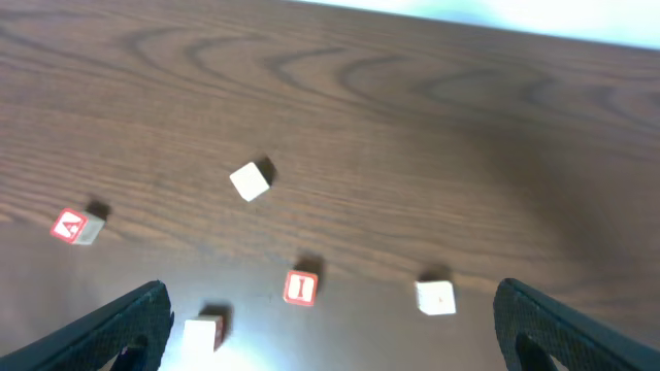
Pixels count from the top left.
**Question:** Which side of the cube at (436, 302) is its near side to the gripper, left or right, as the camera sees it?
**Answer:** Left

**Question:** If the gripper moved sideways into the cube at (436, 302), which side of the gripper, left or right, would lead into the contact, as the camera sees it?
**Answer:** Right

